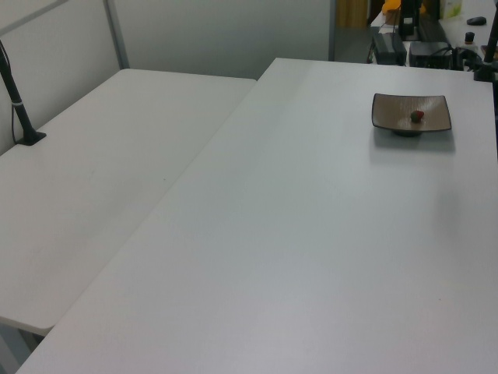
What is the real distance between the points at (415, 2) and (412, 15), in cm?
3.7
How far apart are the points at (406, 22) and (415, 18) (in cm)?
9.9
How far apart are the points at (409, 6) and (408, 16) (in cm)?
3.1
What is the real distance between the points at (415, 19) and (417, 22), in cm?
0.7
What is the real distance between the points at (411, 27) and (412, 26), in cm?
0.2
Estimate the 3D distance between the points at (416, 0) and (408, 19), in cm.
4.0
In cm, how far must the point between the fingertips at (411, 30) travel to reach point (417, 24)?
4.4
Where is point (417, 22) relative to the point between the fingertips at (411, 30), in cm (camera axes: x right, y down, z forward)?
2.3, -2.6, 2.7
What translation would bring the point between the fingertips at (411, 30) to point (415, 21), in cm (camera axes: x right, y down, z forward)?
2.0, -3.0, 2.7
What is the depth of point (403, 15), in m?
0.964
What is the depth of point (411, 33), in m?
0.993
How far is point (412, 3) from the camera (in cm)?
94.5
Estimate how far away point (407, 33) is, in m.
0.992
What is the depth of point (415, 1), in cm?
97.2
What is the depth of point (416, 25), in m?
1.068
